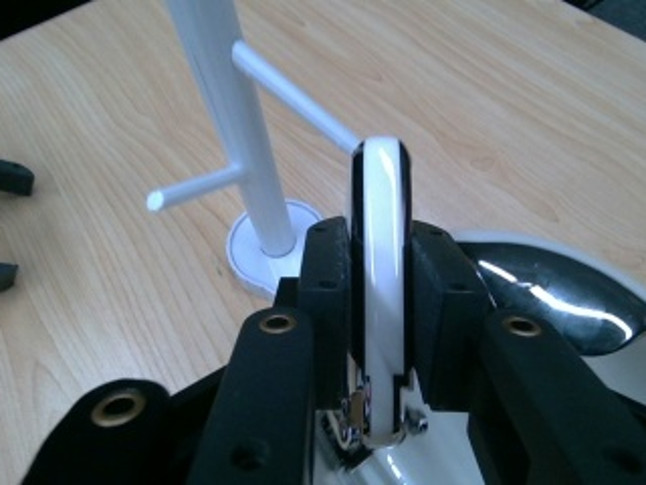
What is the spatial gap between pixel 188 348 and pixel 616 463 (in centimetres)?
21.7

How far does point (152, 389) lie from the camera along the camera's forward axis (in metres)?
0.063

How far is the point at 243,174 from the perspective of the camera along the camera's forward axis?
18.3cm

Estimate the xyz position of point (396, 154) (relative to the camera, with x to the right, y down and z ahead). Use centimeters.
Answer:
(1.7, -2.0, 9.8)

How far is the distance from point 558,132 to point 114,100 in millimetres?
326

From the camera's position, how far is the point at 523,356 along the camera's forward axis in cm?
6.3

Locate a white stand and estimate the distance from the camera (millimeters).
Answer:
(235, 142), 170 millimeters

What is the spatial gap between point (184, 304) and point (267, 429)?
0.210 metres

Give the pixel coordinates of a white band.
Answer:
(380, 294)

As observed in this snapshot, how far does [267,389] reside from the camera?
0.058m

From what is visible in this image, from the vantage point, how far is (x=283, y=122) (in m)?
0.314

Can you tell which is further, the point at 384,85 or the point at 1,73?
the point at 1,73

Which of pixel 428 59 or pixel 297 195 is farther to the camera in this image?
pixel 428 59

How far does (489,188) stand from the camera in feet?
0.875

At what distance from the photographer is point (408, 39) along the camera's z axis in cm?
34.7

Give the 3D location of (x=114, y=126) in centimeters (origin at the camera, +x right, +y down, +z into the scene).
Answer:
(-15.4, -8.6, 32.9)

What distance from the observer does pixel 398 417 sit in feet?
0.288

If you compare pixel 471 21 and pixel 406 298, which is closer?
pixel 406 298

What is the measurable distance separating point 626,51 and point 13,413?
1.496ft
